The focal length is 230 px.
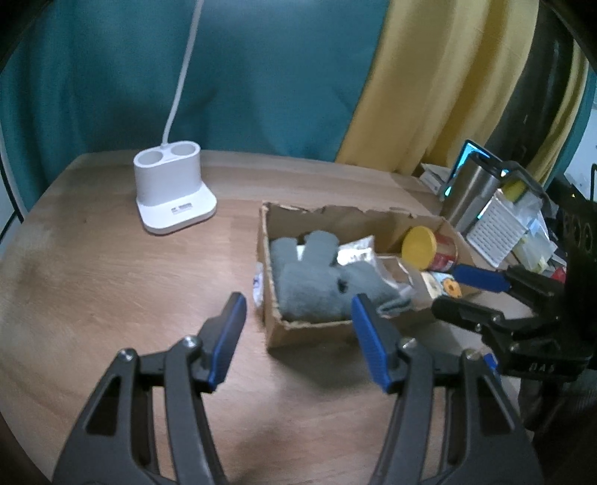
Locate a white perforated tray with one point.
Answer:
(496,231)

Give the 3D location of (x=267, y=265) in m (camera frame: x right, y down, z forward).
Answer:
(-0.022, 0.016, 0.161)

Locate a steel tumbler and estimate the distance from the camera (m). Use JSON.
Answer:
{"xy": [470, 190], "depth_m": 0.328}

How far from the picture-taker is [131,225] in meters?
0.232

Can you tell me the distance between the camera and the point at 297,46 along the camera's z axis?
0.271 meters

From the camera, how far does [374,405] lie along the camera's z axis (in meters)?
0.157

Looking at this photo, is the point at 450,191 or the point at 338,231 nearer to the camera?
the point at 338,231

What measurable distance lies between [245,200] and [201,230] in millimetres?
84

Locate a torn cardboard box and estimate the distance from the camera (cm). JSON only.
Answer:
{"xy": [299, 332], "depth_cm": 14.2}

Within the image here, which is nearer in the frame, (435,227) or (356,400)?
(356,400)

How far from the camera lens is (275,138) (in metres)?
0.414

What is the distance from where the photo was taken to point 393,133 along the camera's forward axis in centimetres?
42.3

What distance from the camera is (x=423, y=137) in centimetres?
46.0

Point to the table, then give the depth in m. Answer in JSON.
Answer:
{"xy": [112, 299], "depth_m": 0.167}

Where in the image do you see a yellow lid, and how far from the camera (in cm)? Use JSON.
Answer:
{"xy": [429, 248], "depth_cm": 23.7}

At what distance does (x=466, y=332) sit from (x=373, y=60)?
46.4cm

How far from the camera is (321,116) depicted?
1.277 ft

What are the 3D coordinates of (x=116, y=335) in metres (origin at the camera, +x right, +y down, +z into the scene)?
(-0.166, 0.085, 0.145)

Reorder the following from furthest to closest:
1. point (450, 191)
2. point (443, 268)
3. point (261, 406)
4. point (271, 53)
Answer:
1. point (450, 191)
2. point (271, 53)
3. point (443, 268)
4. point (261, 406)

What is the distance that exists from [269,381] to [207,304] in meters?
0.091

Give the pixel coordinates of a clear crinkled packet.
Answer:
(356, 252)

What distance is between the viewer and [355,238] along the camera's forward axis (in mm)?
262

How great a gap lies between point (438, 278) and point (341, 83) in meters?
0.359
